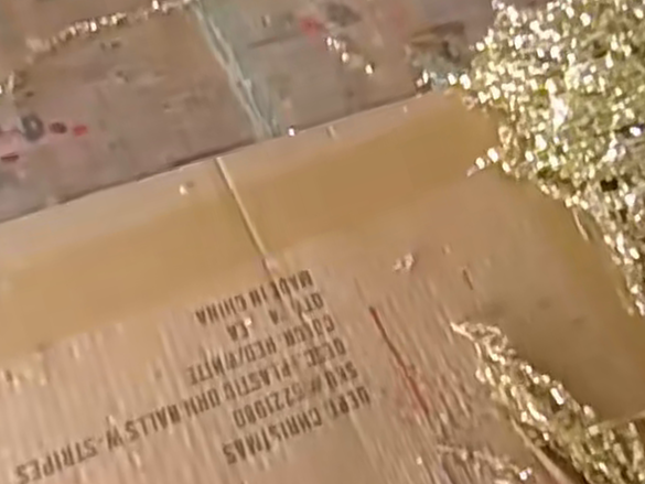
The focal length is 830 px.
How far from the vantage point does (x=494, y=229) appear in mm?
503

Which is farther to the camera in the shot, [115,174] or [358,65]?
[358,65]

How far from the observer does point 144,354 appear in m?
0.458

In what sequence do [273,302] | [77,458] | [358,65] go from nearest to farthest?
1. [77,458]
2. [273,302]
3. [358,65]

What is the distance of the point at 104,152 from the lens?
1.773ft

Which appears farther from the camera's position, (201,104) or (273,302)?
(201,104)

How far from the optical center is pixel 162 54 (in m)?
0.589

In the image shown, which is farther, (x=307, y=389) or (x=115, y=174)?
(x=115, y=174)

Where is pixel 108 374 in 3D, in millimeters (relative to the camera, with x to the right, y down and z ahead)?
(-109, 68, 452)

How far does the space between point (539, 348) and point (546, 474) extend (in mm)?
74

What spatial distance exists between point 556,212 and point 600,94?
0.077m

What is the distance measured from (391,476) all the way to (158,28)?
1.171 ft

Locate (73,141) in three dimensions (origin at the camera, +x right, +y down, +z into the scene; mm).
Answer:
(-156, -65, 545)

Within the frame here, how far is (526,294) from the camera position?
0.481m

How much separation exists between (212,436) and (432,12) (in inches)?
13.92

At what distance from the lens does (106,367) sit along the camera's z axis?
0.454 m

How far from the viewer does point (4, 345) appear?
0.460 meters

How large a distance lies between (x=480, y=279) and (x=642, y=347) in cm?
10.0

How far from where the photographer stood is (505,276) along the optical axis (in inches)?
19.19

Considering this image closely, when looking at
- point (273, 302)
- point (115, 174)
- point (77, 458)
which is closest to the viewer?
point (77, 458)

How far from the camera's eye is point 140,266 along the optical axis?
0.486 metres

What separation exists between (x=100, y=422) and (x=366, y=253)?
0.557 feet

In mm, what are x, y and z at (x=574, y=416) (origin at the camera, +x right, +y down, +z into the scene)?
(130, 89, 422)
